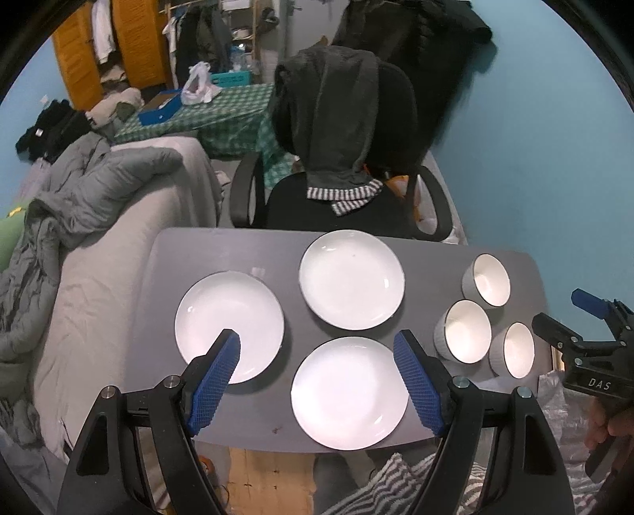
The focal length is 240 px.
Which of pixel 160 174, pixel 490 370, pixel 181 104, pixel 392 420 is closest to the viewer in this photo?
pixel 392 420

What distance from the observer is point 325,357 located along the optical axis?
13.39 inches

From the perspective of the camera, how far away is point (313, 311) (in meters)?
0.375

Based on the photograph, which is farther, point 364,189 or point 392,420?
point 364,189

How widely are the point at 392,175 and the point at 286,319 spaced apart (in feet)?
3.095

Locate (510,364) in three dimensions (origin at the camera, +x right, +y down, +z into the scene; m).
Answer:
(0.401, 0.200, 0.347)

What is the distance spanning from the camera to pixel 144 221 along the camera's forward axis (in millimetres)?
666

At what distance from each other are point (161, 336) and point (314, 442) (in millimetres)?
286

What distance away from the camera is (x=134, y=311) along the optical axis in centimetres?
55.5

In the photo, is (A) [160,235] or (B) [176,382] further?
(A) [160,235]

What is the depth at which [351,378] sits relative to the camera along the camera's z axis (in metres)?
0.332

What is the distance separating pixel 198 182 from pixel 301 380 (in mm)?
950

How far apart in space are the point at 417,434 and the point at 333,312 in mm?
249

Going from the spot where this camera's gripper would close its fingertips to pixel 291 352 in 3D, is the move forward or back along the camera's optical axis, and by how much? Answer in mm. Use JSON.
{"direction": "forward", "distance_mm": 214}

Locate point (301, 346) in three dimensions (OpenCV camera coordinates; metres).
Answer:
(-0.019, 0.118, 0.349)

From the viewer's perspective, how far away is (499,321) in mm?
391

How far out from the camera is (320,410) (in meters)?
0.307

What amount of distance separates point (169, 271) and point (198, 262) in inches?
2.25

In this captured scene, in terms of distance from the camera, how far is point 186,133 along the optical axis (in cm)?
109.2

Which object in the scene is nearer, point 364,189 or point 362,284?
point 362,284

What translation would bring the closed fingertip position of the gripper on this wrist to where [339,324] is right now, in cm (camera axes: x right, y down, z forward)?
(3.8, 5.0, 22.4)

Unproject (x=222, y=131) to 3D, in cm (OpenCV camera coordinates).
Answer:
(-53.4, -78.5, 118.2)

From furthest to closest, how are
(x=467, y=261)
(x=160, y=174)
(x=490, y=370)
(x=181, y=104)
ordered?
1. (x=181, y=104)
2. (x=160, y=174)
3. (x=467, y=261)
4. (x=490, y=370)

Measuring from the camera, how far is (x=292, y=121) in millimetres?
639

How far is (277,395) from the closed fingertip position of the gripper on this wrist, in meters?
0.243

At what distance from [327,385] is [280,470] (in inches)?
33.96

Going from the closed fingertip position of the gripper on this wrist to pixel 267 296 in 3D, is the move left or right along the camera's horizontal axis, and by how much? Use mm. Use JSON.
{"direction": "left", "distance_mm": 71}
